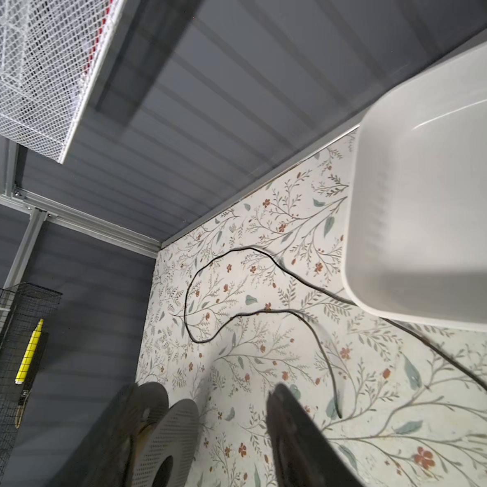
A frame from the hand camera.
<question>Suppose you trimmed away the right half of the picture. Would most of the white plastic tub at column 471, row 251 remain?</question>
<answer>no</answer>
<question>A card covers exactly one half of the image, right or left. Which half must it be if the part of the white plastic tub at column 471, row 251 is hidden?</question>
<answer>right</answer>
